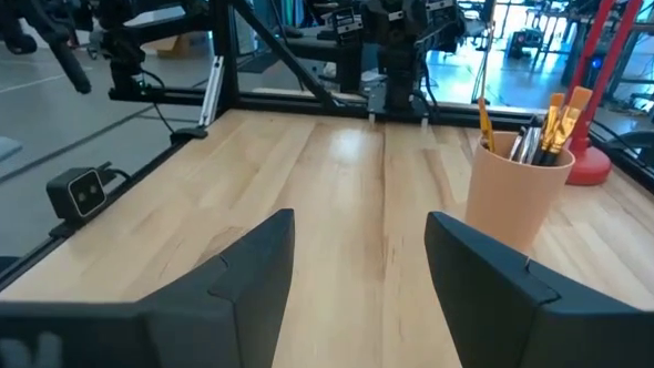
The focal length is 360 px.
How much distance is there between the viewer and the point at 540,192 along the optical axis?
0.969ft

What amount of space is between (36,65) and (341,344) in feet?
18.304

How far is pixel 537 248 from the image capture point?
39.0 cm

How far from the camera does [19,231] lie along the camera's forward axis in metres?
1.623

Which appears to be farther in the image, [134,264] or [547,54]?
[547,54]

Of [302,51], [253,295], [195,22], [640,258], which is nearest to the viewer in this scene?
[253,295]

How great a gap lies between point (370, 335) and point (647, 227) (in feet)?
1.292

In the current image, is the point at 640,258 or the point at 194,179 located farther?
the point at 194,179

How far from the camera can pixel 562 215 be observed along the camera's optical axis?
450mm

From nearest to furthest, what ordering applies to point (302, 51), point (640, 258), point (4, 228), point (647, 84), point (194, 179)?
point (640, 258)
point (194, 179)
point (302, 51)
point (4, 228)
point (647, 84)

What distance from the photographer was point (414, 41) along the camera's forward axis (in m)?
0.670

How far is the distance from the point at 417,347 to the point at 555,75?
5392 mm

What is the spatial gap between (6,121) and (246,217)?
3.362 m

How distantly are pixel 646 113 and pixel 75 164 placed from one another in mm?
4908

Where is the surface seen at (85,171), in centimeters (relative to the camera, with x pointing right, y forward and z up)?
(-27.0, 40.4, 1.4)

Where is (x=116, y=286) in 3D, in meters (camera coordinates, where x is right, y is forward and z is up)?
(-0.190, 0.325, -0.093)

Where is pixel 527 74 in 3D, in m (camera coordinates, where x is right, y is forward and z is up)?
(2.698, 4.788, 1.471)

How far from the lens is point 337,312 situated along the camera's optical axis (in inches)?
12.11

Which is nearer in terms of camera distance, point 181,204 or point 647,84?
point 181,204

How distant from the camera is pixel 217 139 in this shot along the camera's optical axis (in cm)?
63.4

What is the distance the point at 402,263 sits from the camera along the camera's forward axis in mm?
364

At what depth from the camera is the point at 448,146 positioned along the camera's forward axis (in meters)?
0.636

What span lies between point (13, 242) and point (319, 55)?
60.09 inches
